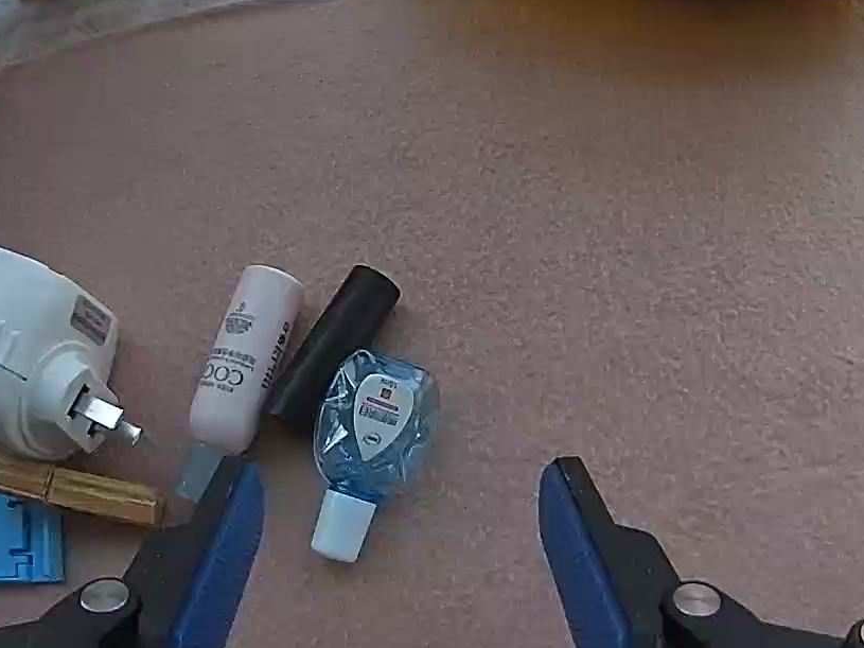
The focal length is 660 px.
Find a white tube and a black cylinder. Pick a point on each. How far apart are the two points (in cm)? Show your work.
White tube: at (248, 362), depth ≈ 18.1 cm
Black cylinder: at (338, 346), depth ≈ 18.4 cm
Difference across the image ≈ 2.6 cm
Depth difference = 18.4 - 18.1 = 0.3 cm
Distance = √(difference across the image² + depth difference²) = √(2.6² + 0.3²) = 2.6 cm
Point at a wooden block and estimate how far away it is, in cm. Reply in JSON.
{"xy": [78, 489], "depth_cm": 17.1}
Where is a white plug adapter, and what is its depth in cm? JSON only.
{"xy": [25, 351], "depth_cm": 16.0}
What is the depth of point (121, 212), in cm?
23.9
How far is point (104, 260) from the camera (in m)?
0.229
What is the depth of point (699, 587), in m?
0.076
